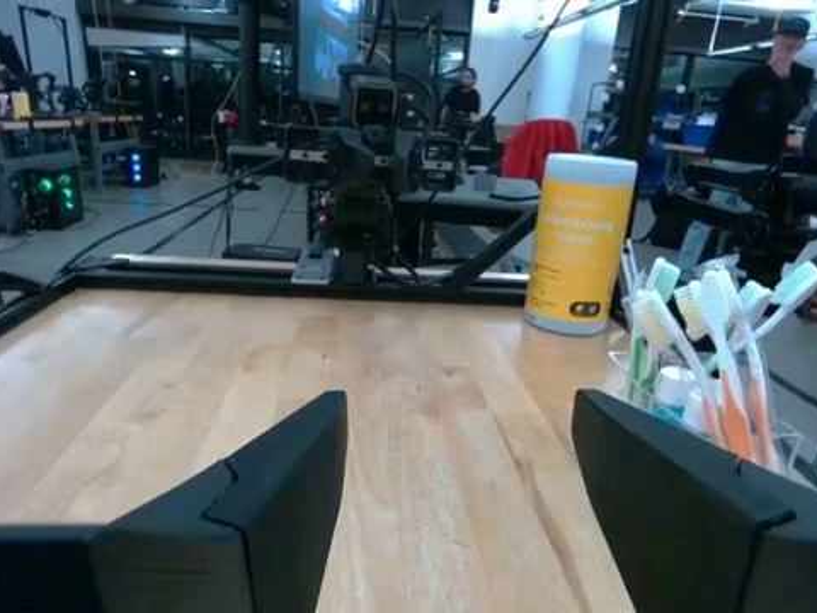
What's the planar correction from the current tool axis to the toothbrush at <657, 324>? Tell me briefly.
Go 5.2 inches right and 2.3 inches down.

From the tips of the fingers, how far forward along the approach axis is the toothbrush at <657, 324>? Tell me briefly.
Roughly 7.7 inches ahead of the tips.

